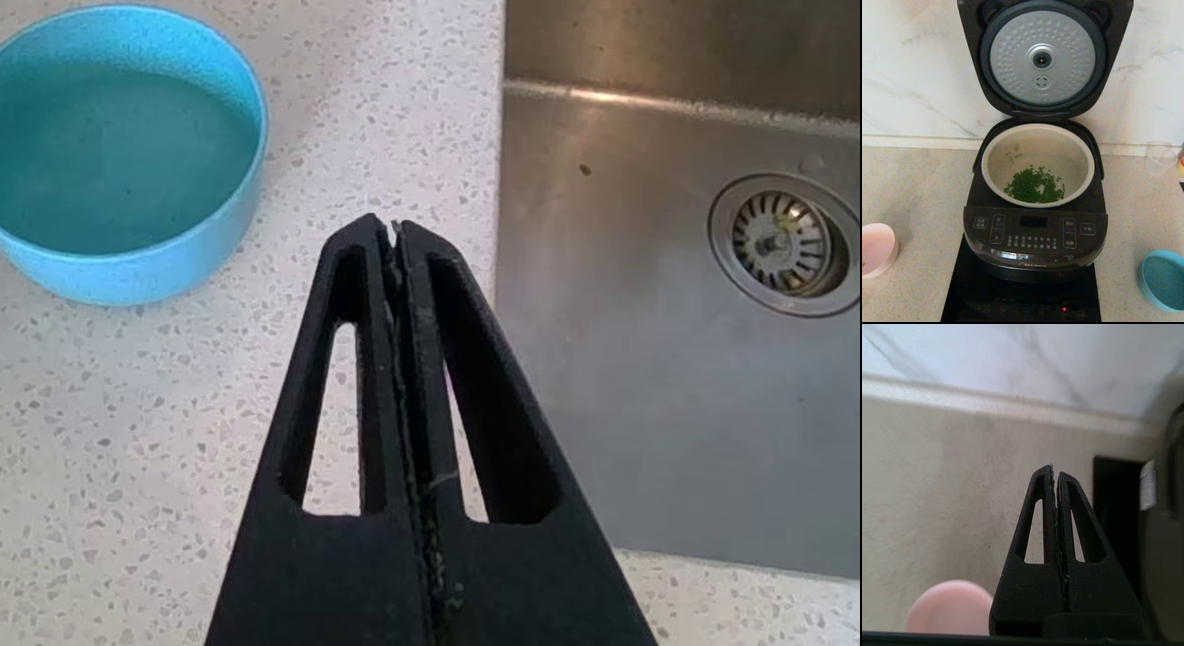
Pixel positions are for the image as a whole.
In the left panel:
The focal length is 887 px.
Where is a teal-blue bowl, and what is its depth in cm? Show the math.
Position in the image: (105, 149)
Endpoints: (109, 4), (109, 304)
Size in the image = 304 - 4 = 300 px
Physical size ≈ 12.5 cm
Distance from the camera = focal length * physical size / size in the image = 887 * 12.5 / 300 = 37.0 cm
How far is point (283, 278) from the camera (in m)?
0.37
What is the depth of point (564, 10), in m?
0.49
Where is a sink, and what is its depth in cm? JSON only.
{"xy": [798, 230], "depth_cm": 50.7}
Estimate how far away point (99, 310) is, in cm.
36.1
